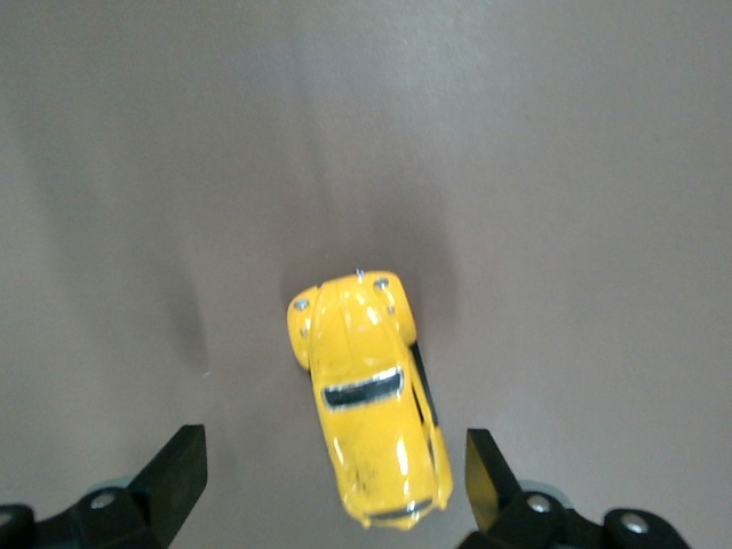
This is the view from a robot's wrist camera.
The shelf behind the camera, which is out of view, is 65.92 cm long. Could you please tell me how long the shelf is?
65.92 cm

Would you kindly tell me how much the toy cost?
I'm sorry, but I can't tell its price from the photo.

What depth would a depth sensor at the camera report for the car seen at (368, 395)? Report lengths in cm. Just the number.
15.4

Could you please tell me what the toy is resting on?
The toy car is resting on a plain greyish surface.

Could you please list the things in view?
A yellow toy car, two black gripper fingers and a grey surface.

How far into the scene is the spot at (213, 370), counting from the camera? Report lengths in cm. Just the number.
18.6

